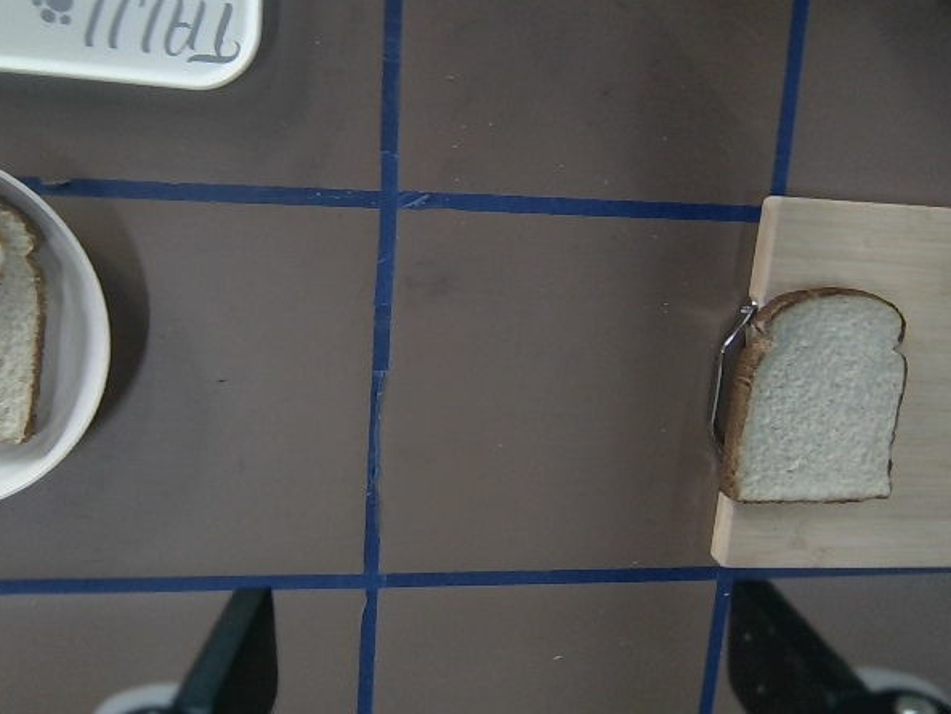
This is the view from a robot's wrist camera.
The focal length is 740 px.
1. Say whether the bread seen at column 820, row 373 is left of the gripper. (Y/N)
N
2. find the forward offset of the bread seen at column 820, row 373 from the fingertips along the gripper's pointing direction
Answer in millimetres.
291 millimetres
